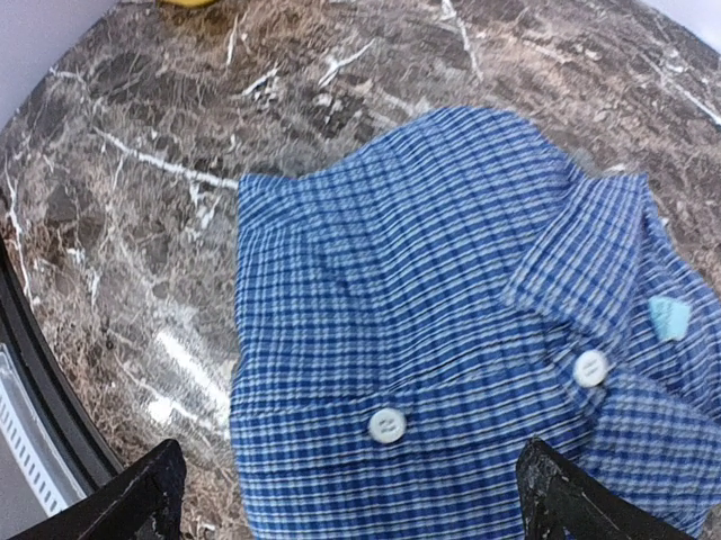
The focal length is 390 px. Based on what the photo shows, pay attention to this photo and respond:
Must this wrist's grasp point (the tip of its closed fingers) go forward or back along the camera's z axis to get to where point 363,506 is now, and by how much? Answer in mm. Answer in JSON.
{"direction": "forward", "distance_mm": 28}

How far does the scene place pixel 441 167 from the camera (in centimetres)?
17.3

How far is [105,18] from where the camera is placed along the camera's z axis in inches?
17.13

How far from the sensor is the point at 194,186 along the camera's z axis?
0.294 meters

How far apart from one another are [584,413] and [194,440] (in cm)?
23.8

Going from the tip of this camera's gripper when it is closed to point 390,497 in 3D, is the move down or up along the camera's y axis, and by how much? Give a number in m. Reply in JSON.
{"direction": "down", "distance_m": 0.030}

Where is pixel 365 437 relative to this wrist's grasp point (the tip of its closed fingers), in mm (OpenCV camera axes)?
(5, 9, 39)

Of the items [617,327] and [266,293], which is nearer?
[617,327]

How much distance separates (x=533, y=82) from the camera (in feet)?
0.893

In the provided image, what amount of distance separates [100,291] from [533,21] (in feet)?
1.542

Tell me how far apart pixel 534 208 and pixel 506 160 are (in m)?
0.027

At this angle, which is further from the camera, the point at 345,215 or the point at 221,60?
the point at 221,60

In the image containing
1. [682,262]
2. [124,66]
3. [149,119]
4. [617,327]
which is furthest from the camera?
[124,66]

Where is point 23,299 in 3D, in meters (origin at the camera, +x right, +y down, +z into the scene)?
(-0.340, 0.030, 0.300)

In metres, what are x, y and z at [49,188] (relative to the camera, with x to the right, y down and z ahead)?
(-0.339, -0.093, 0.336)

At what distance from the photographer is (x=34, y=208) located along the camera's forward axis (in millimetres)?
333

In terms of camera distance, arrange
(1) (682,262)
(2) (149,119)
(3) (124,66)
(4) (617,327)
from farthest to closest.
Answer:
(3) (124,66), (2) (149,119), (1) (682,262), (4) (617,327)

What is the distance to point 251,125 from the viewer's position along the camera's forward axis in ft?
0.991

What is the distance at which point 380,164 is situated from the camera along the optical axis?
189 mm

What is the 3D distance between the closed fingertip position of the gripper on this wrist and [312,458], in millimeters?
45

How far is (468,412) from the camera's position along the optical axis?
0.402ft

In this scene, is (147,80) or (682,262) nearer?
(682,262)

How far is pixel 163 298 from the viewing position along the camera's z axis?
0.270 meters

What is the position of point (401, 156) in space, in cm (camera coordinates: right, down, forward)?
(2.6, -5.7, 18.8)

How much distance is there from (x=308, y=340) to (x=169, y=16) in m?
0.479

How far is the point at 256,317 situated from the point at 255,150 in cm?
17.3

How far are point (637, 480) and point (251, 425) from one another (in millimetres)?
147
